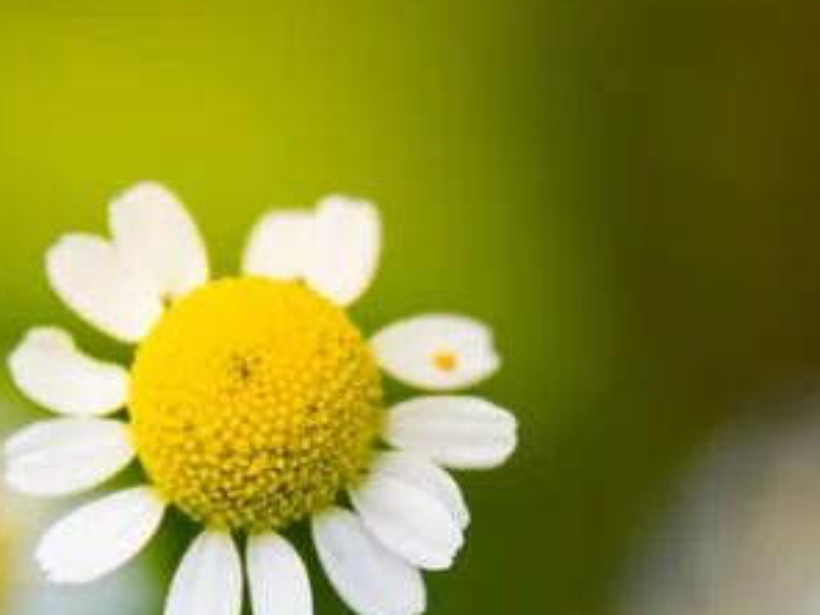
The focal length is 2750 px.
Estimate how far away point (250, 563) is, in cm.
9.1
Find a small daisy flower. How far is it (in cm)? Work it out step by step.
Pixel: (250, 422)
Edges: (45, 328), (466, 516)
Size in pixels = √((466 - 45)² + (516 - 328)²) = 461 px
Actual size ≈ 1.6 cm
Distance = focal length · actual size / size in pixels = 2750 · 1.6 / 461 = 9.5 cm
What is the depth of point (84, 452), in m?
0.09
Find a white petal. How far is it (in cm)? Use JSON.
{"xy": [203, 605], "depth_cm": 8.9}
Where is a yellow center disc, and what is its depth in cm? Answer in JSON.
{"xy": [253, 403], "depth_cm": 9.4}
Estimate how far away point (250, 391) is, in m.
0.09
